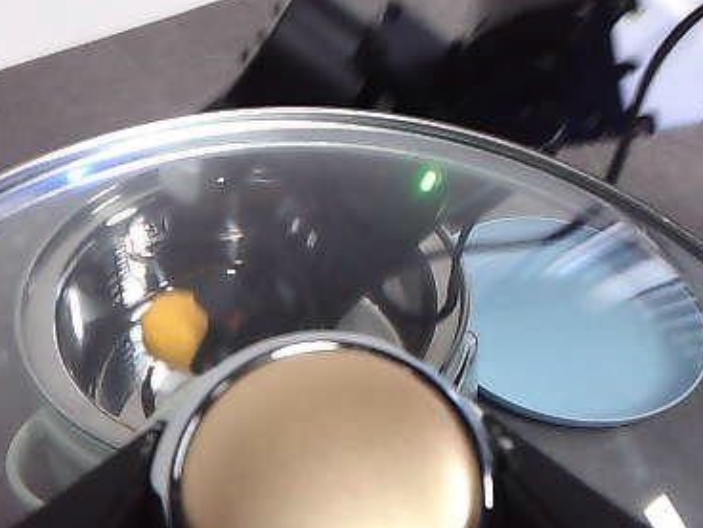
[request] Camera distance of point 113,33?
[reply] about 0.912m
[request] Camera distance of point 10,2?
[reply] about 0.828m
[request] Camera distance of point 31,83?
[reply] about 0.850m
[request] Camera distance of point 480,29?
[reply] about 0.367m
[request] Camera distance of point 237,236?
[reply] about 0.203m
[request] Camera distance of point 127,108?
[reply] about 0.817m
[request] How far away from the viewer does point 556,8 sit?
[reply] about 0.342m
